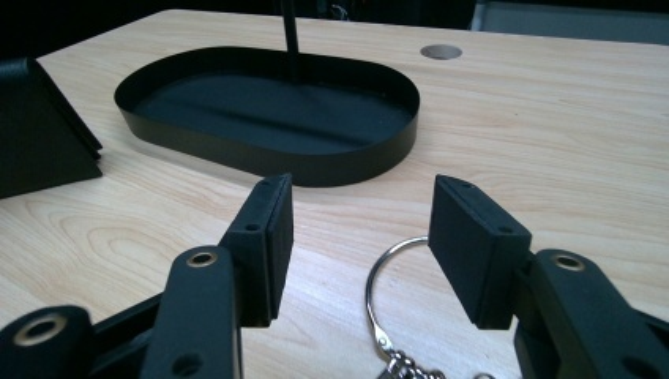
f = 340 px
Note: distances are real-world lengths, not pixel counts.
> Tell me the distance between the point at column 387, row 337 and the point at column 499, row 177.
5.7 in
> closest to cam between the point at column 584, row 117 and the point at column 529, row 46?
the point at column 584, row 117
> What is the distance between the point at column 529, row 46 and the point at column 584, row 117, measured point to point?
6.5 in
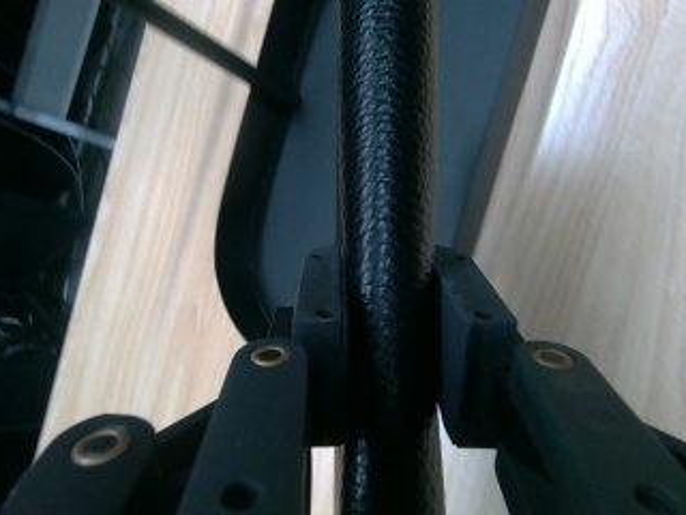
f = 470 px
> Tell me the distance between the point at column 191, row 260 and the point at column 41, row 243.
56.8 in
> closest to cam between the point at column 54, row 142 and the point at column 421, row 93?
the point at column 421, row 93
> What is the distance between the point at column 157, row 153 and the point at column 215, row 101, measured point to point?
3.0 in
